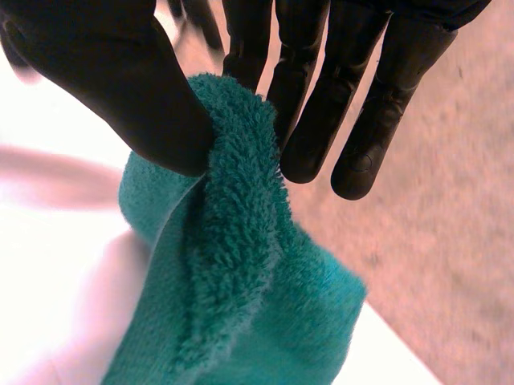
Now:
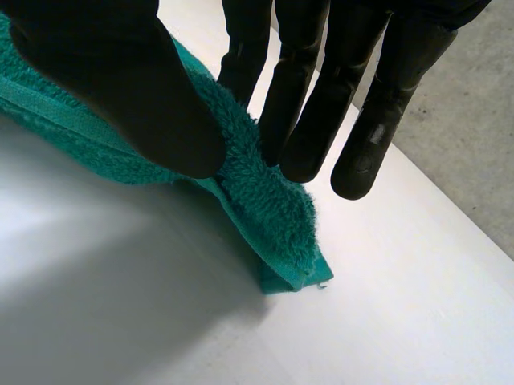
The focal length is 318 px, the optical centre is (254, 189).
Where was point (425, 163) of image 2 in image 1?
[381, 307]
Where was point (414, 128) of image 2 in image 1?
[368, 273]
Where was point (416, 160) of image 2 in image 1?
[372, 304]
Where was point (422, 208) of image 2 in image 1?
[376, 363]
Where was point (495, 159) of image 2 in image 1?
[442, 310]
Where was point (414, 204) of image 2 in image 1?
[367, 359]
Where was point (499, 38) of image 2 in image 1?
[431, 205]
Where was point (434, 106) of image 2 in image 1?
[384, 255]
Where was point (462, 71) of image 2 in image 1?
[405, 228]
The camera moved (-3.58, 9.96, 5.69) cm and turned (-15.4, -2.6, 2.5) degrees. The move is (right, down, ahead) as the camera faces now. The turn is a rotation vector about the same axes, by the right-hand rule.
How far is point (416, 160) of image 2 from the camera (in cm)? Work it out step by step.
Same point in image 1: (372, 304)
Lens distortion: small
Corrected for the turn = (372, 304) rotated by (15.4, 2.6, -2.5) degrees = (385, 210)
Disparity in y = 210 - 160 = 50 px
Pixels from centre = 210 - 189 = 21 px
Depth = (focal length * move down - pixels from centre * move ahead) / disparity = (318 * 9.96 - 21 * 5.69) / 50 = (3167.28 - 119.49) / 50 = 3047.79 / 50 = 61.0 cm
